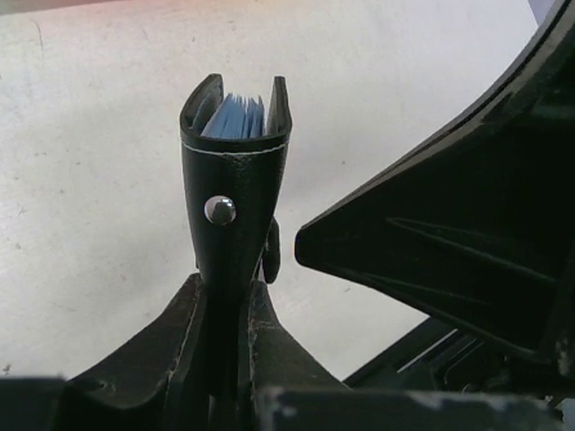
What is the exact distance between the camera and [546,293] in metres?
0.134

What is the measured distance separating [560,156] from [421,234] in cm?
3.9

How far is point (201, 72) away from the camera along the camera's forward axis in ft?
1.159

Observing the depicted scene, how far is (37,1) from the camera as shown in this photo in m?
0.298

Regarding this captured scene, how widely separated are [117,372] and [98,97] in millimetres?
267

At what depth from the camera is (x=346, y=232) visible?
0.511 ft

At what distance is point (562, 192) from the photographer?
0.127 metres

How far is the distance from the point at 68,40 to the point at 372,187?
24.4 centimetres

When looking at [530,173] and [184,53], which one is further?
[184,53]

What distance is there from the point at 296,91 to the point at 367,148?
78 millimetres

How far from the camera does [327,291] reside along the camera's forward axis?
0.376m

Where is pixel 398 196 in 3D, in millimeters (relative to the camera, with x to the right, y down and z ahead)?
(31, -5, 145)

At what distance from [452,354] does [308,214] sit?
0.176 metres

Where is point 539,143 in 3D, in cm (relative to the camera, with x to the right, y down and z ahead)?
(5.9, -1.7, 12.4)

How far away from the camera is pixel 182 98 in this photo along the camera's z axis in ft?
1.118

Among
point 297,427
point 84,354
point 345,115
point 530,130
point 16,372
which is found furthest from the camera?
point 345,115

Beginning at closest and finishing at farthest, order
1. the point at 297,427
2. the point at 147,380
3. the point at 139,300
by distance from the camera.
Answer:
the point at 297,427
the point at 147,380
the point at 139,300

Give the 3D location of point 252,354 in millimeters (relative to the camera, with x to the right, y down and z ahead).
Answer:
(-6, 24, 88)

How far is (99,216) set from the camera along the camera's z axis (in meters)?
0.294

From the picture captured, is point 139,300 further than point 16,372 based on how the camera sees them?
Yes

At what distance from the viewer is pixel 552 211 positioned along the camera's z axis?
13.0 centimetres

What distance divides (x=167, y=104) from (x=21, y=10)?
0.102m

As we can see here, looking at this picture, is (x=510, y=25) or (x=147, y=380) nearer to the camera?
(x=147, y=380)
